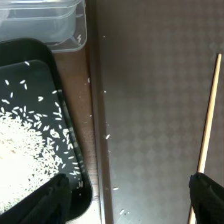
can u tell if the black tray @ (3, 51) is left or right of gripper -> Confirmed: left.
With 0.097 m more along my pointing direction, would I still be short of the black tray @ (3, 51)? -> Yes.
